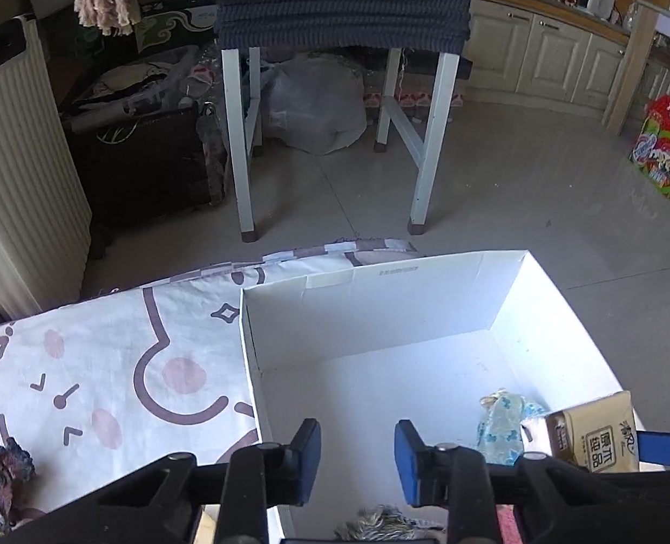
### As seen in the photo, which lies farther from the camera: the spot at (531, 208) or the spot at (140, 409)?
Probably the spot at (531, 208).

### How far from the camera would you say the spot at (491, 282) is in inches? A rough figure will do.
It's about 14 in away.

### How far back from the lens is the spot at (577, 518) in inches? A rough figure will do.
It's about 2 in away.

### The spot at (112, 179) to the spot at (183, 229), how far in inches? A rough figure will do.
Just about 7 in.

